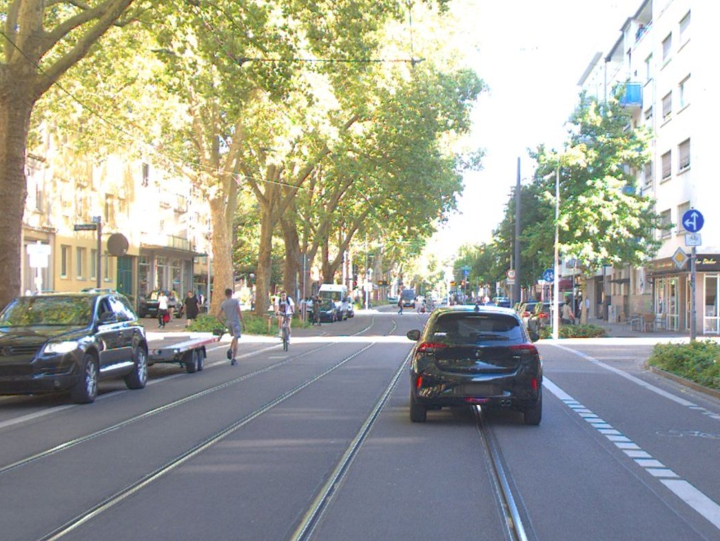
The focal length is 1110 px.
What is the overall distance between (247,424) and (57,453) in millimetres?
3165

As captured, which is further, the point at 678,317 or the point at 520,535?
the point at 678,317

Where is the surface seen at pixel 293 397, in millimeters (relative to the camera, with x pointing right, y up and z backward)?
(-1057, -1921, -17848)

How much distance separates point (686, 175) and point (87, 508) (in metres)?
45.1

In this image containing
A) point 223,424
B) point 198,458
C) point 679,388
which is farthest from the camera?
point 679,388

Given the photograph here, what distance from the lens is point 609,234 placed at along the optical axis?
46.4m

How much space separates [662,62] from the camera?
56.1 metres

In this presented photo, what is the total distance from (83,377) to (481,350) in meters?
6.94

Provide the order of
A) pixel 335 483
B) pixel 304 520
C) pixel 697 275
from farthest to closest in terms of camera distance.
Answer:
1. pixel 697 275
2. pixel 335 483
3. pixel 304 520

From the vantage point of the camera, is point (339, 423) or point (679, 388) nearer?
point (339, 423)

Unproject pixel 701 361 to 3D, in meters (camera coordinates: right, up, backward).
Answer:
(7.13, -1.82, -22.74)

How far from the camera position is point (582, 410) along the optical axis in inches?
635

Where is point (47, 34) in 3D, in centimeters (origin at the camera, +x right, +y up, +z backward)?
(-733, 529, -2729)

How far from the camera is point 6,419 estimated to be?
1565 centimetres

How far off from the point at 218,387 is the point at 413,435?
7679 mm

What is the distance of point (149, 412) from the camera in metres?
15.8

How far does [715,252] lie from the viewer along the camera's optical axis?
47.3 metres

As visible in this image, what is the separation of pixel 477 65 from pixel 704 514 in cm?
5978

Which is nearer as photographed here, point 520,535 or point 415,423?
point 520,535

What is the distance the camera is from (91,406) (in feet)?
56.2

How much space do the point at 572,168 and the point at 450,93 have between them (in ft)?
32.0

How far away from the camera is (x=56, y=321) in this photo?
20.3 metres

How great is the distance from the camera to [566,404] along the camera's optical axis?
17291 mm
